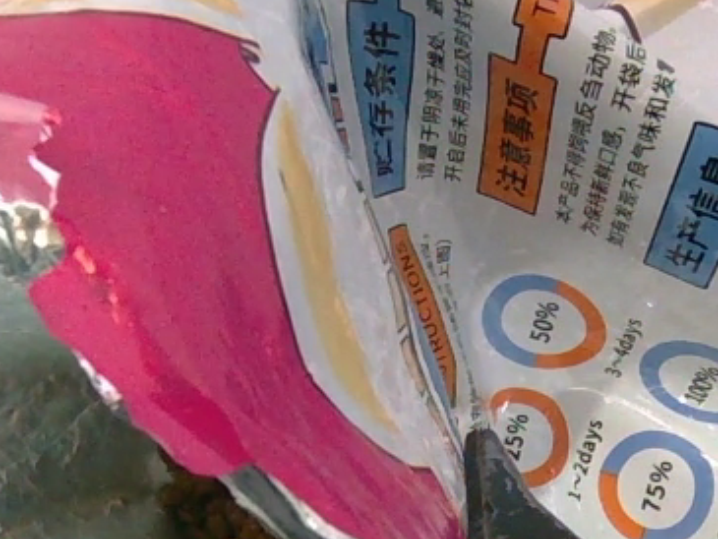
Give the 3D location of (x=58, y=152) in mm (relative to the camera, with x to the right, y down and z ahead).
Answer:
(-24, -9, 73)

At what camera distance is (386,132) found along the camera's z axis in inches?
6.60

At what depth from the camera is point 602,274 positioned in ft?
0.598

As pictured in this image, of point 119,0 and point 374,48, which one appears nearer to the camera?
point 119,0

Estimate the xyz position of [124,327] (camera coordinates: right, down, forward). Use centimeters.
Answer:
(-1.8, 0.5, 6.8)

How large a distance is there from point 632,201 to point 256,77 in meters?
0.099

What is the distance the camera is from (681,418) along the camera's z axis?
0.190m

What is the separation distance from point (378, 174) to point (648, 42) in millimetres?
59

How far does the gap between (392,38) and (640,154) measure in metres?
0.053

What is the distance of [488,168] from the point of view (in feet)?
0.574

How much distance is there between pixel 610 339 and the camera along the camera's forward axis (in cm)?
18.9

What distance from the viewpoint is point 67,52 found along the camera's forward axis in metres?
0.085

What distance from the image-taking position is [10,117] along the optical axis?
0.075 m

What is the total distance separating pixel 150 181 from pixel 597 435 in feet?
0.483

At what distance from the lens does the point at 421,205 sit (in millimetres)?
177

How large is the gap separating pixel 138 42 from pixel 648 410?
147 mm

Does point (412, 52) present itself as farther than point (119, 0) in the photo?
Yes

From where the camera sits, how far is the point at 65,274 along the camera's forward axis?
0.221ft

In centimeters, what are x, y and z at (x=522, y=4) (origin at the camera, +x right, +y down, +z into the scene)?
(3.0, -4.7, 15.5)

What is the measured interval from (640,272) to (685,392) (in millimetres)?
33
